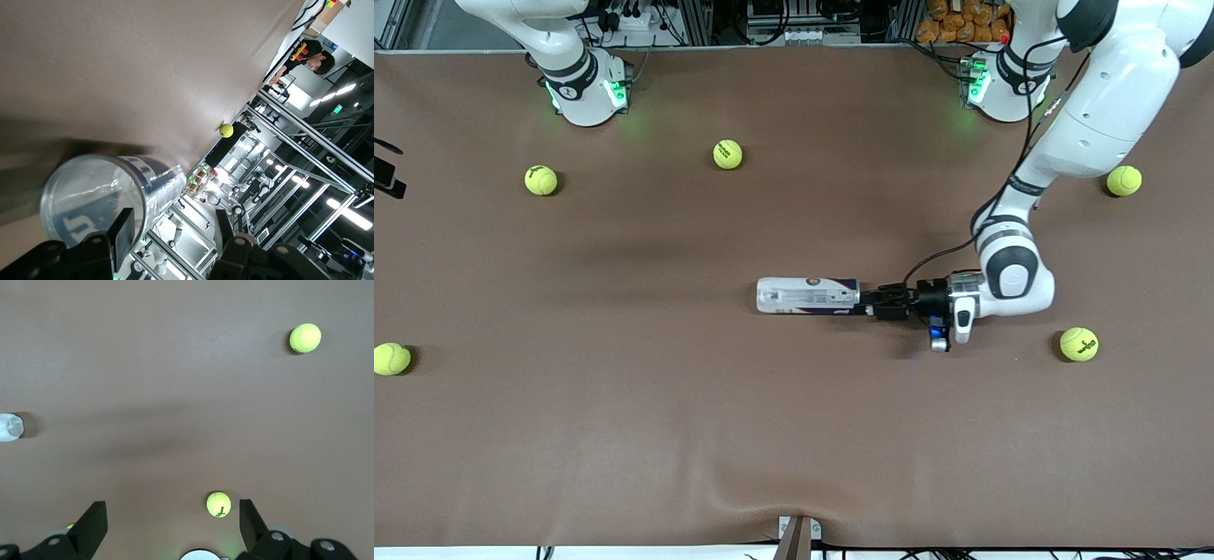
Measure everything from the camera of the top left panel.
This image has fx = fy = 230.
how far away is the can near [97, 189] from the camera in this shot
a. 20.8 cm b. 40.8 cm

a

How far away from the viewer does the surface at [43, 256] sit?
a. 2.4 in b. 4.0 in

b

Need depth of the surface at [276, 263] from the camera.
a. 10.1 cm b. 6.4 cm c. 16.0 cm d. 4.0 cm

a

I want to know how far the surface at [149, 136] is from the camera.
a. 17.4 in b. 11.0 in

b

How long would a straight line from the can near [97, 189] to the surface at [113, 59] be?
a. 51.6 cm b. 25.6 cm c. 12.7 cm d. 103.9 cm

c

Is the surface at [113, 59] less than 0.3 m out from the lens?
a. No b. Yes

b

